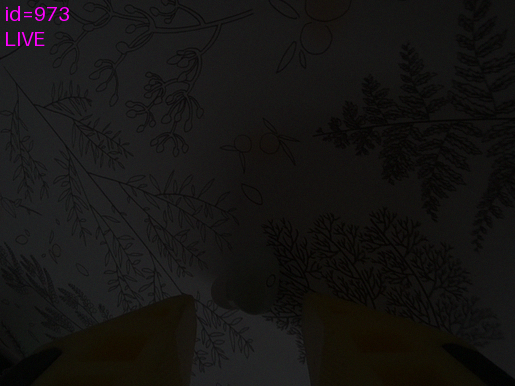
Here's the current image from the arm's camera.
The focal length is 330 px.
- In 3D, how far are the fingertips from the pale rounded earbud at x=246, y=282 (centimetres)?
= 1
